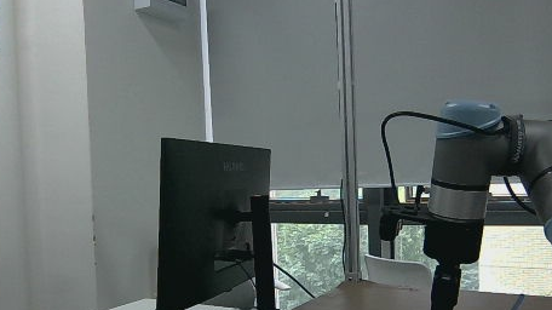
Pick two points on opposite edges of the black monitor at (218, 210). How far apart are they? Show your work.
True size ≈ 31.3 cm
Endpoints: (216, 296), (220, 144)
Apparent size = sqrt((220 - 216)^2 + (296 - 144)^2) = 152 px
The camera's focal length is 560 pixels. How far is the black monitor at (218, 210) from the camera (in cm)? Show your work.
Distance = focal length * true size / apparent size = 560 * 31.3 / 152 = 115.3 cm
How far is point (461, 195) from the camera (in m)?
0.721
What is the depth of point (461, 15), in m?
2.388
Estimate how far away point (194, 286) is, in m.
1.080
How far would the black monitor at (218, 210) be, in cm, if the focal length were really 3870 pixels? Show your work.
Distance = focal length * true size / apparent size = 3870 * 31.3 / 152 = 796.9 cm
